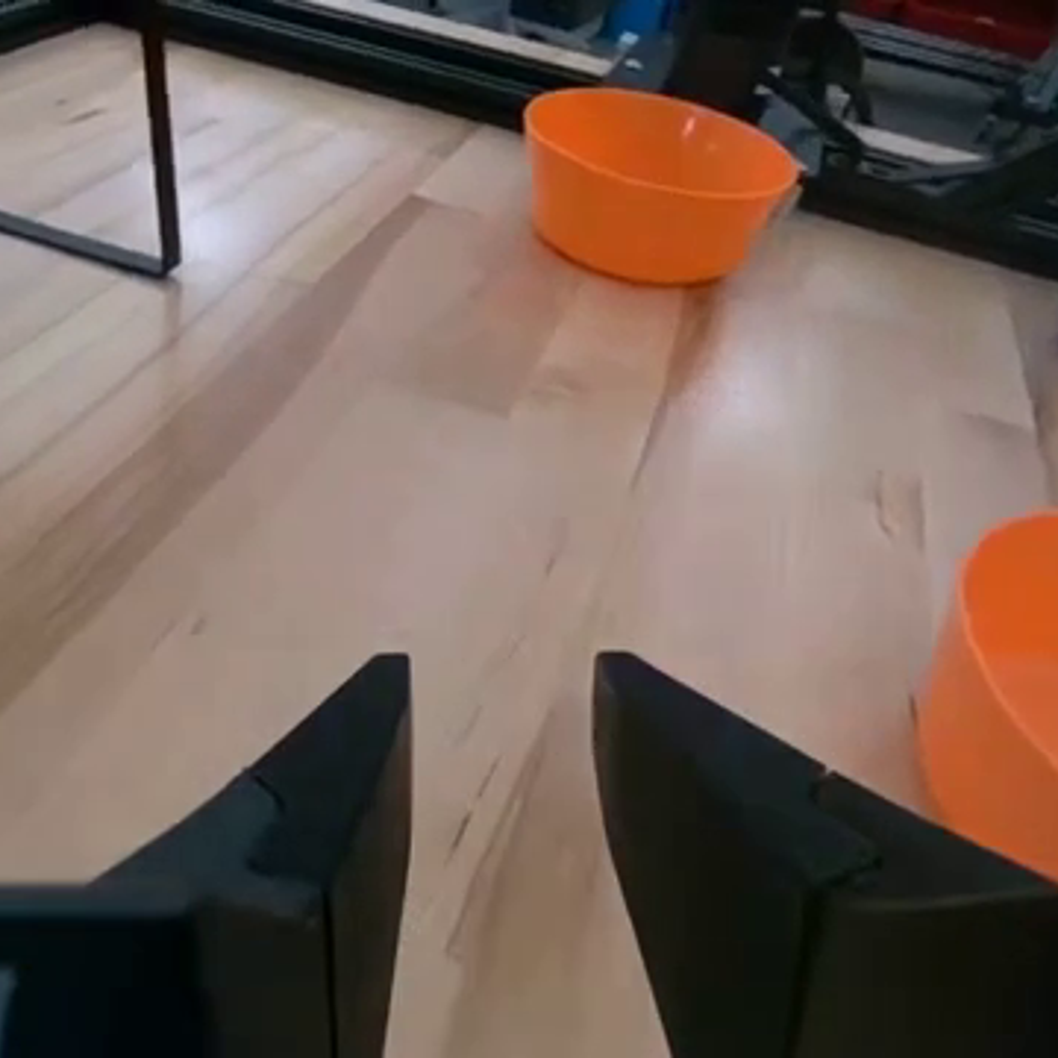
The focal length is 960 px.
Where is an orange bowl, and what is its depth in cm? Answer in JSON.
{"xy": [653, 221], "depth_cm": 38.2}
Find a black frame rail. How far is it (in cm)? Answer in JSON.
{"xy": [98, 251], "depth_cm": 36.3}
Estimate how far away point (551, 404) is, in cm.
33.0
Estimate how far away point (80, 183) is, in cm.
40.8
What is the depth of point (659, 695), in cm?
9.1
